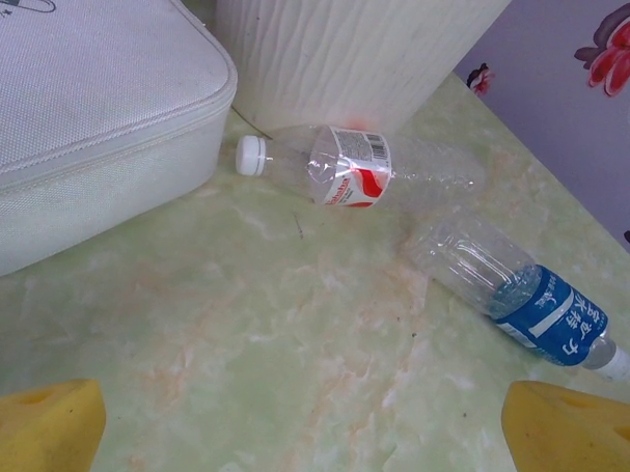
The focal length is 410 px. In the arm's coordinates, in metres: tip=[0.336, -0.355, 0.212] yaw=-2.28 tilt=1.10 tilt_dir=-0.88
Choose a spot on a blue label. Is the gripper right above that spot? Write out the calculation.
Blue label: at (531, 296)
Going straight down, the gripper lands at: (204, 452)
Gap right in the image ≈ 0.237 m
Gap up in the image ≈ 0.118 m
Image right, in the arm's axes = (cos(yaw), sin(yaw)) = (cos(-2.28), sin(-2.28)) = (-0.651, -0.759)
Image up, in the arm's axes = (-sin(yaw), cos(yaw)) = (0.759, -0.651)
Move = gap right · image right + gap up · image up = 0.237 · (-0.651, -0.759) + 0.118 · (0.759, -0.651) = (-0.065, -0.257) m
Goal = tip + move = (0.336, -0.355) + (-0.065, -0.257) = (0.271, -0.612) m
Distance to move = √((-0.065)² + (-0.257)²) = 0.265 m
Lined up (within 0.02 m)? 0.265 ≥ 0.02, so no
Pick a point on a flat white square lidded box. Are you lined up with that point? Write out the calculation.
Flat white square lidded box: at (71, 115)
Going straight down, the gripper lands at: (204, 452)
Gap right in the image ≈ -0.107 m
Gap up in the image ≈ 0.156 m
Image right, in the arm's axes = (cos(yaw), sin(yaw)) = (cos(-2.28), sin(-2.28)) = (-0.651, -0.759)
Image up, in the arm's axes = (-sin(yaw), cos(yaw)) = (0.759, -0.651)
Move = gap right · image right + gap up · image up = -0.107 · (-0.651, -0.759) + 0.156 · (0.759, -0.651) = (0.188, -0.020) m
Goal = tip + move = (0.336, -0.355) + (0.188, -0.020) = (0.524, -0.375) m
Distance to move = √(0.188² + (-0.020)²) = 0.189 m
Lined up (within 0.02 m)? 0.189 ≥ 0.02, so no
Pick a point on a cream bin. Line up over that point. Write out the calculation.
Cream bin: at (350, 52)
Going straight down, the gripper lands at: (204, 452)
Gap right in the image ≈ 0.055 m
Gap up in the image ≈ 0.253 m
Image right, in the arm's axes = (cos(yaw), sin(yaw)) = (cos(-2.28), sin(-2.28)) = (-0.651, -0.759)
Image up, in the arm's axes = (-sin(yaw), cos(yaw)) = (0.759, -0.651)
Move = gap right · image right + gap up · image up = 0.055 · (-0.651, -0.759) + 0.253 · (0.759, -0.651) = (0.156, -0.206) m
Goal = tip + move = (0.336, -0.355) + (0.156, -0.206) = (0.492, -0.561) m
Distance to move = √(0.156² + (-0.206)²) = 0.258 m
Lined up already (within 0.02 m)? 0.258 ≥ 0.02, so no
